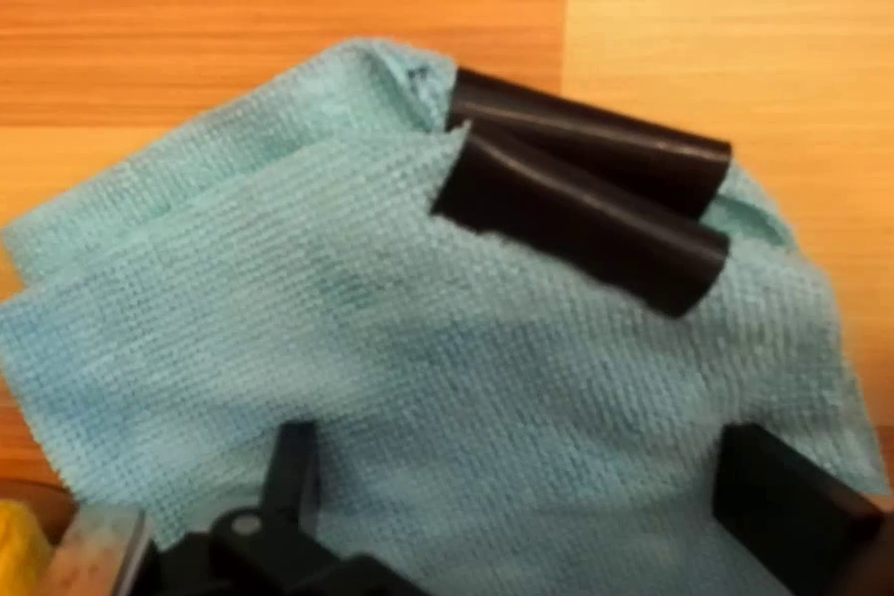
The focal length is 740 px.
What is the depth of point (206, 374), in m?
0.157
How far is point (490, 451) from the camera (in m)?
0.159
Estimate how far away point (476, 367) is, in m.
0.154
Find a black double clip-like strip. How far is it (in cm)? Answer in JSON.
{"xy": [585, 180], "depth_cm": 14.2}
